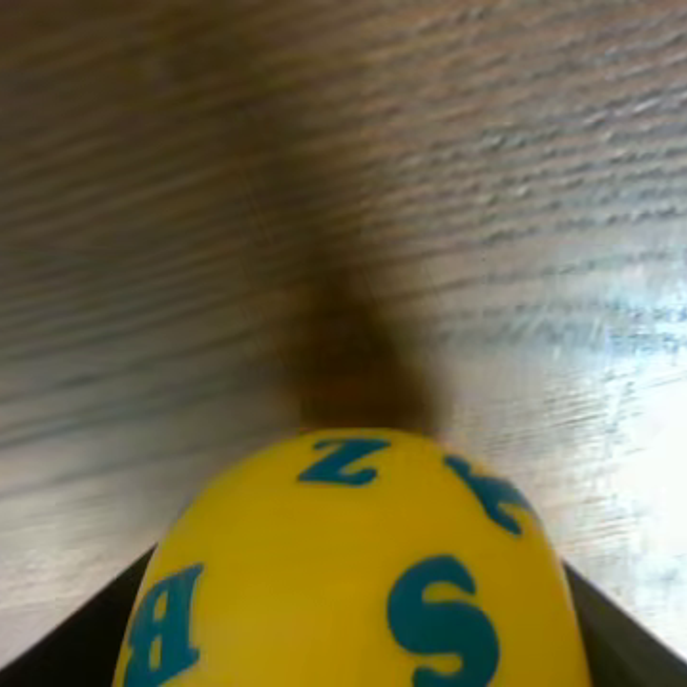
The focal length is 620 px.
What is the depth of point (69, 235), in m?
0.094
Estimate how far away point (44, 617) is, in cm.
13.4
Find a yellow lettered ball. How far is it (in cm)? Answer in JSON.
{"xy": [353, 569], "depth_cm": 5.9}
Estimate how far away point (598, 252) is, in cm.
9.3
